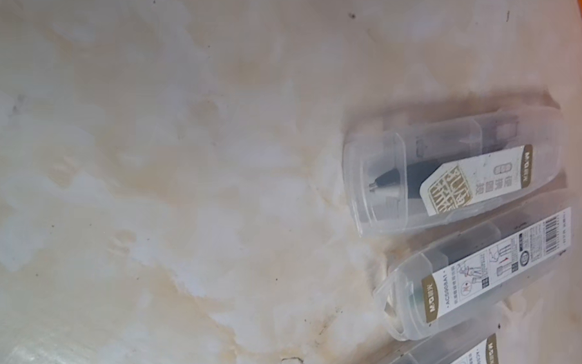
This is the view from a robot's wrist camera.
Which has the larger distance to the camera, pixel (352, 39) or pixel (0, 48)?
Pixel (352, 39)
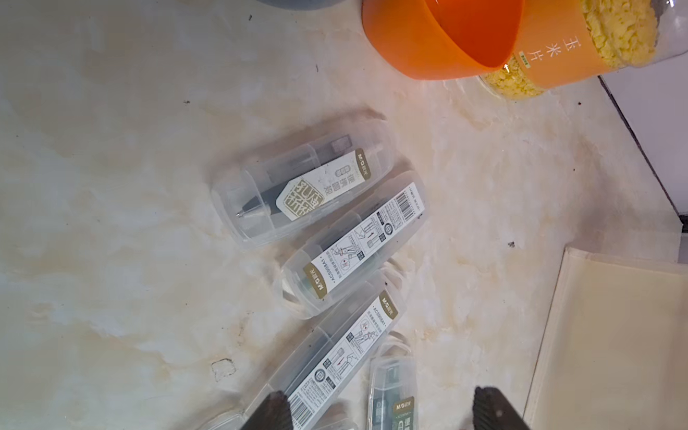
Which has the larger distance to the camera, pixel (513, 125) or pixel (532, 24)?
Pixel (513, 125)
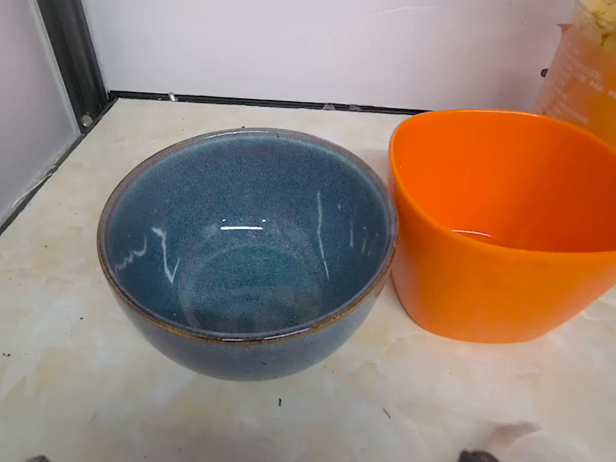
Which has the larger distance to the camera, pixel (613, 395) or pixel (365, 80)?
Pixel (365, 80)
